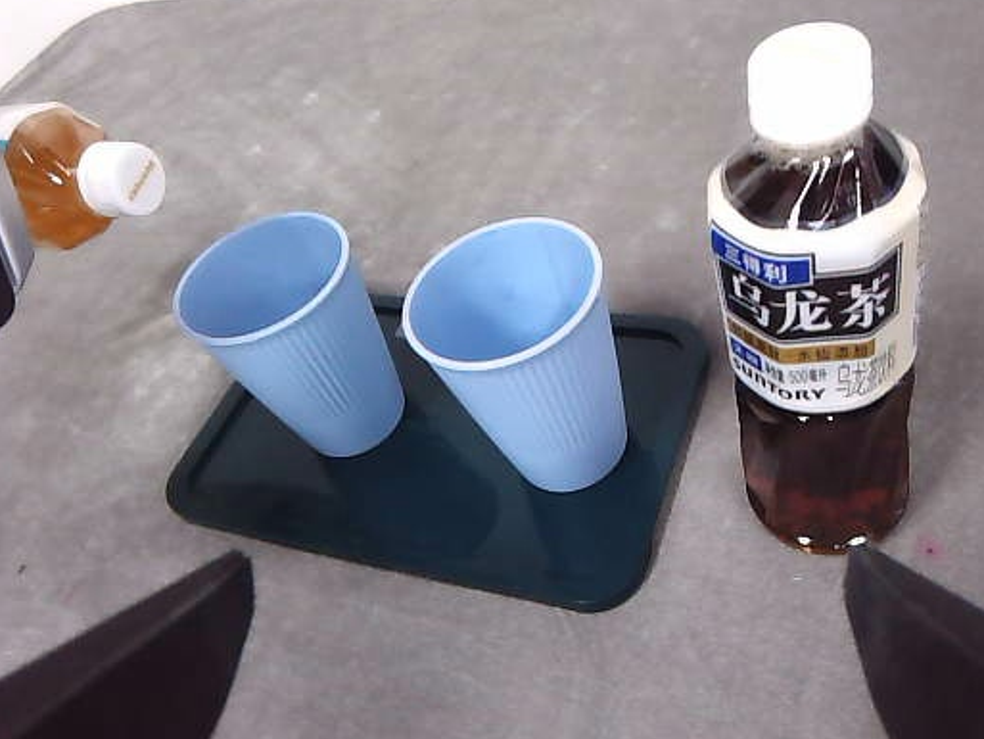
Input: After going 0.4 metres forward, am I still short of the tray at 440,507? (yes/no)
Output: no
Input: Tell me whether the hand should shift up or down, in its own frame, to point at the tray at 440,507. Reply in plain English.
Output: In the end effector's frame, the vertical direction toward the tray at 440,507 is down.
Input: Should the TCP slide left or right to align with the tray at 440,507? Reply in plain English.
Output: Compared with the jaws, the tray at 440,507 is off to the left.
